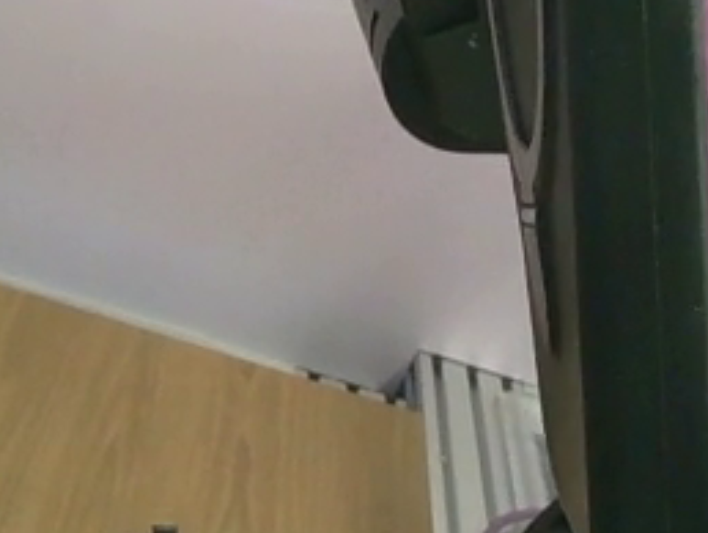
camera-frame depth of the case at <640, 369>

88 millimetres

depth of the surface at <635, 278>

88 millimetres

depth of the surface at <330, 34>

690 millimetres

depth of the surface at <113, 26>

686 millimetres

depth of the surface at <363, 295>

799 millimetres

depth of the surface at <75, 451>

621 millimetres

